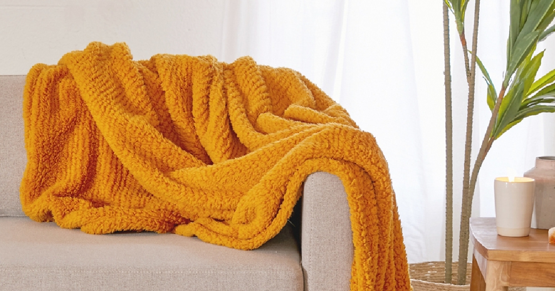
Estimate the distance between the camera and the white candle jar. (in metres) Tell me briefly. 1.74 metres or so.
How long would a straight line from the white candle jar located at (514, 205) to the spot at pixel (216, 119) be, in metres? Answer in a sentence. I get 0.71 metres.
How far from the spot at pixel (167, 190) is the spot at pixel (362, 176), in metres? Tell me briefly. Around 0.48 metres, point to point.
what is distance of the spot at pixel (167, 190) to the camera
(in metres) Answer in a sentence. It's roughly 1.89 metres from the lens.
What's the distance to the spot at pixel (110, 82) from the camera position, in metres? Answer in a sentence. I'd estimate 1.99 metres.
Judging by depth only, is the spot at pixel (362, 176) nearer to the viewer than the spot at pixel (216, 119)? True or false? true
